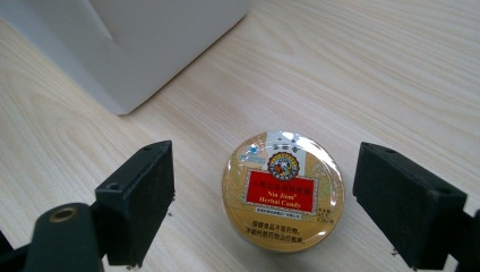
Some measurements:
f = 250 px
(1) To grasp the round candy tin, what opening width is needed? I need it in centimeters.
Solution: 6.7cm
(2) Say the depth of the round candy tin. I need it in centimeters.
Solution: 13.9cm
